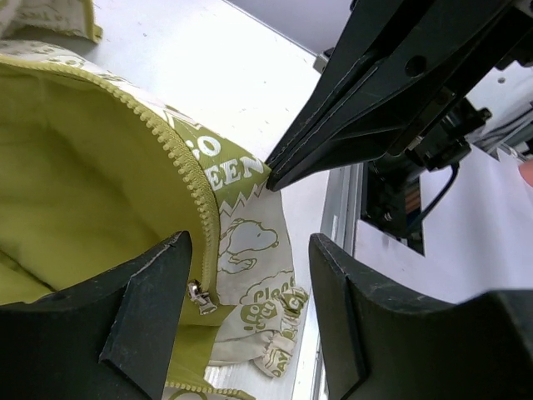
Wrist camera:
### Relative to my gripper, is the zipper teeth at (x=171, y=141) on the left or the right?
left

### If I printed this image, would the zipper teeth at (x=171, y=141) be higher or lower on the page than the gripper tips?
higher

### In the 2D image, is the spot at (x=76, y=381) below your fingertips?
yes

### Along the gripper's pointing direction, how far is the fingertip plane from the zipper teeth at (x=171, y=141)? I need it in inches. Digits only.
0.6

